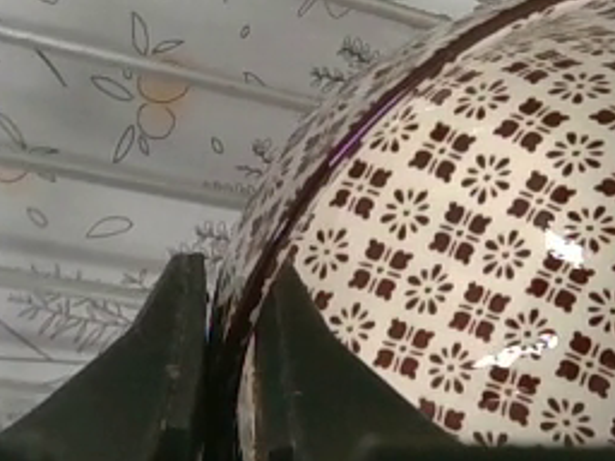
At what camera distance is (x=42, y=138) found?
220 millimetres

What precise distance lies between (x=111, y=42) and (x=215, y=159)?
1.56 inches

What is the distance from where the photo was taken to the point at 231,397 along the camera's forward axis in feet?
0.36

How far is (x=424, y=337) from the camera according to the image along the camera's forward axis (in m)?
0.18

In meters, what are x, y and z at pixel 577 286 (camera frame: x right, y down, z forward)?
(0.051, 0.010, 0.185)

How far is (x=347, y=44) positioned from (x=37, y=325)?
4.16 inches

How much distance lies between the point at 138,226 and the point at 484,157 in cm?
9.9

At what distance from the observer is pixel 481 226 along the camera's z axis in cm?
17.8

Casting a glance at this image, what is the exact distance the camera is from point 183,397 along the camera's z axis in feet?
0.29

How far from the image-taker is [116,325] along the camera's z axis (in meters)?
0.24

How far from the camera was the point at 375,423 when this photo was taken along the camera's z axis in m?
0.08

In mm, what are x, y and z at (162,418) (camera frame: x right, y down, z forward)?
(-13, 16, 83)

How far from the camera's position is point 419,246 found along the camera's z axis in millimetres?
175

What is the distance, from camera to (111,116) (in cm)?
22.4

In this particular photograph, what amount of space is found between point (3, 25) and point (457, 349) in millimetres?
122

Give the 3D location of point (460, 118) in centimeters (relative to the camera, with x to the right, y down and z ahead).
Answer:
(2.6, -2.0, 16.5)

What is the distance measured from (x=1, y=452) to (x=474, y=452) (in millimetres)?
17
